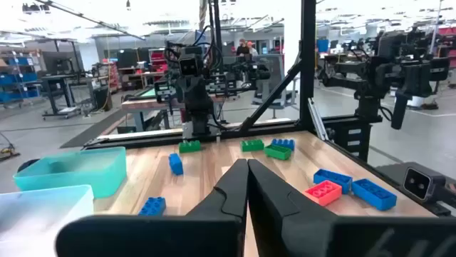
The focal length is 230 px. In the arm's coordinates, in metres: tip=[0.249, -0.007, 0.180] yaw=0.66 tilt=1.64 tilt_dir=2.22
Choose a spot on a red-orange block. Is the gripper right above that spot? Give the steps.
Red-orange block: pixel (323, 193)
Going straight down, the gripper lands: below the picture
Gap right in the picture ≈ 0.136 m
Gap up in the picture ≈ 0.250 m
Picture right, in the arm's axes = (cos(yaw), sin(yaw)) = (cos(0.66), sin(0.66)) = (0.790, 0.613)
Picture up, in the arm's axes = (-sin(yaw), cos(yaw)) = (-0.613, 0.790)
Move = gap right * picture right + gap up * picture up = 0.136 * (0.790, 0.613) + 0.250 * (-0.613, 0.790) = (-0.046, 0.281) m
New position = tip + move = (0.249, -0.007) + (-0.046, 0.281) = (0.203, 0.274) m
Distance to move = sqrt((-0.046)^2 + 0.281^2) = 0.285 m
Lined up (within 0.02 m)? 0.285 >= 0.02, so no
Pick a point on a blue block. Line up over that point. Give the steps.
Blue block: pixel (368, 191)
Going straight down, the gripper lands: below the picture
Gap right in the picture ≈ 0.209 m
Gap up in the picture ≈ 0.244 m
Picture right, in the arm's axes = (cos(yaw), sin(yaw)) = (cos(0.66), sin(0.66)) = (0.790, 0.613)
Picture up, in the arm's axes = (-sin(yaw), cos(yaw)) = (-0.613, 0.790)
Move = gap right * picture right + gap up * picture up = 0.209 * (0.790, 0.613) + 0.244 * (-0.613, 0.790) = (0.016, 0.321) m
New position = tip + move = (0.249, -0.007) + (0.016, 0.321) = (0.265, 0.314) m
Distance to move = sqrt(0.016^2 + 0.321^2) = 0.321 m
Lined up before moving (within 0.02 m)? 0.321 >= 0.02, so no
